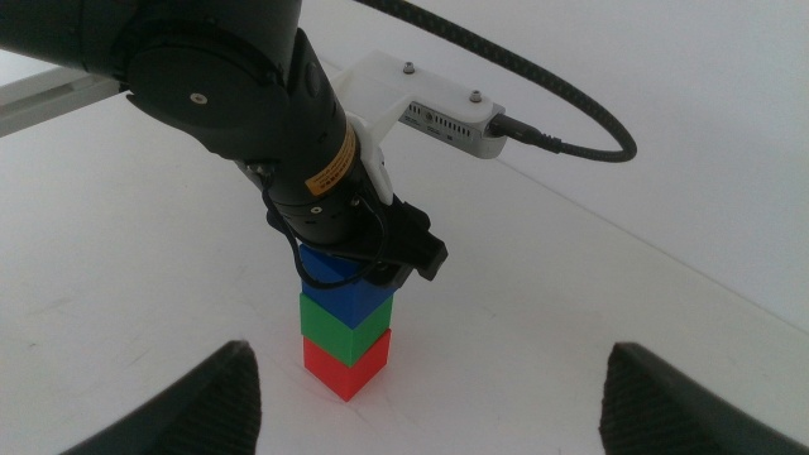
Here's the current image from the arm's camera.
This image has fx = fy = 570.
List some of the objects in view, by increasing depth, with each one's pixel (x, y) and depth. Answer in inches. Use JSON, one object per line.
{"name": "green cube", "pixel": [345, 344], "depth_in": 16.6}
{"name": "red cube", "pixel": [344, 381], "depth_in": 18.1}

